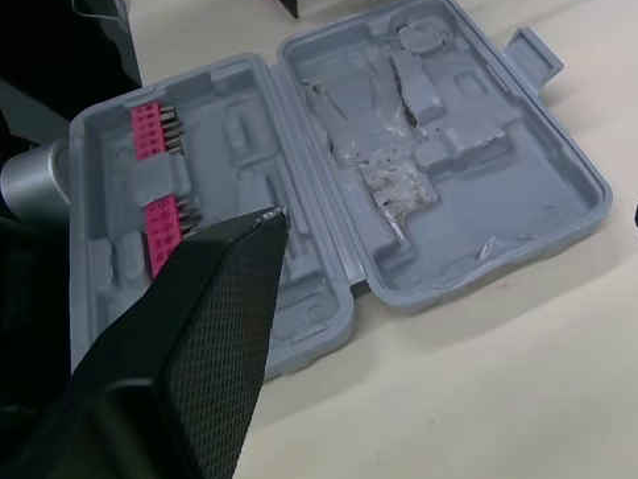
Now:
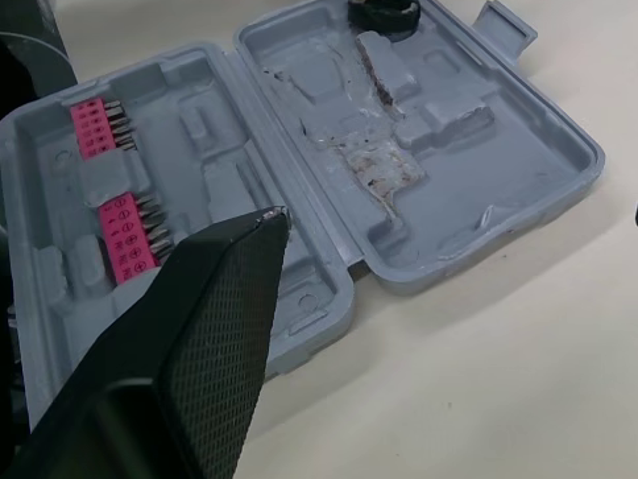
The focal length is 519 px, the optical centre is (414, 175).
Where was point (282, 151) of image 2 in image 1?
[308, 166]
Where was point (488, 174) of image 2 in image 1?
[499, 203]
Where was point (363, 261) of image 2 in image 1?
[365, 281]
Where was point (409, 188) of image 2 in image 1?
[421, 210]
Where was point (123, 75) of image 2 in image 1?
[177, 82]
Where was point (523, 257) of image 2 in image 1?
[522, 290]
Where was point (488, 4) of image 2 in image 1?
[519, 31]
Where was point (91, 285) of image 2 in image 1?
[132, 278]
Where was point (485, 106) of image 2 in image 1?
[504, 135]
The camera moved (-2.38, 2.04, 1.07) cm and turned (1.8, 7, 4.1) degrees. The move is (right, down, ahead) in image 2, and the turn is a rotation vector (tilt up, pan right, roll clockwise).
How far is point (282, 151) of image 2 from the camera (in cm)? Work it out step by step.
Same point in image 1: (308, 166)
Lens distortion: small
Corrected for the turn = (308, 166) rotated by (-1.8, -7, -4.1) degrees = (240, 192)
Disparity in x = 240 − 282 = -42 px
Pixels from centre = 240 − 414 = -174 px
Depth = (focal length × move right − pixels from centre × move ahead) ÷ disparity = (519 × (-2.38) − (-174) × 1.07) ÷ (-42) = (-1235.22 − (-186.18)) ÷ (-42) = -1049.04 ÷ (-42) = 25.0 cm
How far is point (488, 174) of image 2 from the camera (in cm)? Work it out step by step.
Same point in image 1: (499, 203)
Lens distortion: small
Corrected for the turn = (499, 203) rotated by (-1.8, -7, -4.1) degrees = (437, 215)
Disparity in x = 437 − 488 = -51 px
Pixels from centre = 437 − 414 = 23 px
Depth = (focal length × move right − pixels from centre × move ahead) ÷ disparity = (519 × (-2.38) − 23 × 1.07) ÷ (-51) = (-1235.22 − 24.61) ÷ (-51) = -1259.83 ÷ (-51) = 24.7 cm
